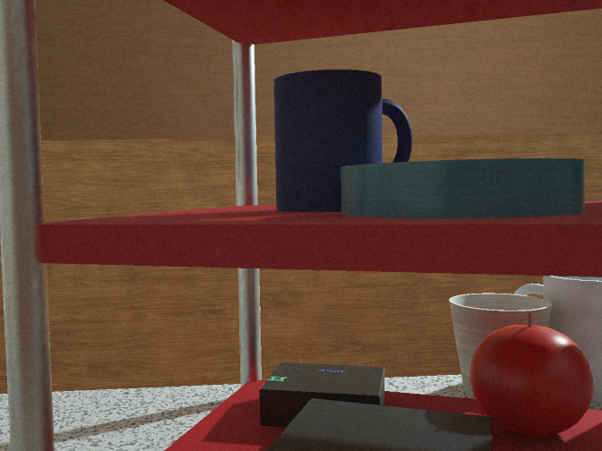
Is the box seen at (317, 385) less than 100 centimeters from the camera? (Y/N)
Y.
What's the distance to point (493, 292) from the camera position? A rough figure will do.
94 centimeters.
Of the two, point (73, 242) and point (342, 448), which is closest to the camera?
Point (73, 242).
